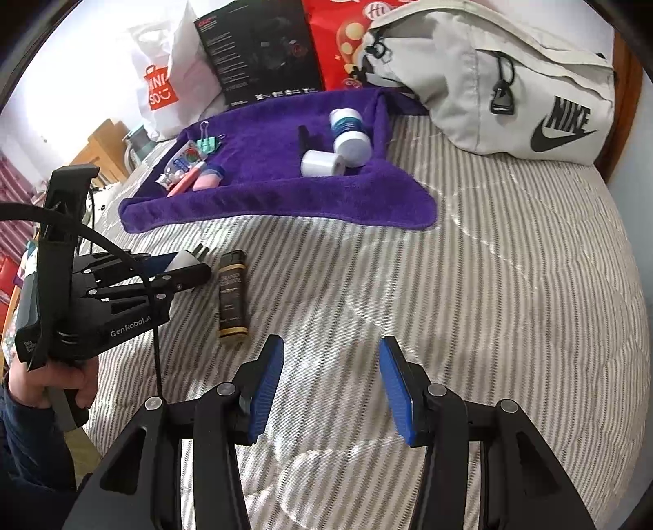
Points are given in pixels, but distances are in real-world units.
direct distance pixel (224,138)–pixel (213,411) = 40.6 centimeters
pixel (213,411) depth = 6.3 centimeters
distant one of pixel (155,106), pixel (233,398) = pixel (155,106)
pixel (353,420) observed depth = 13.5 centimeters
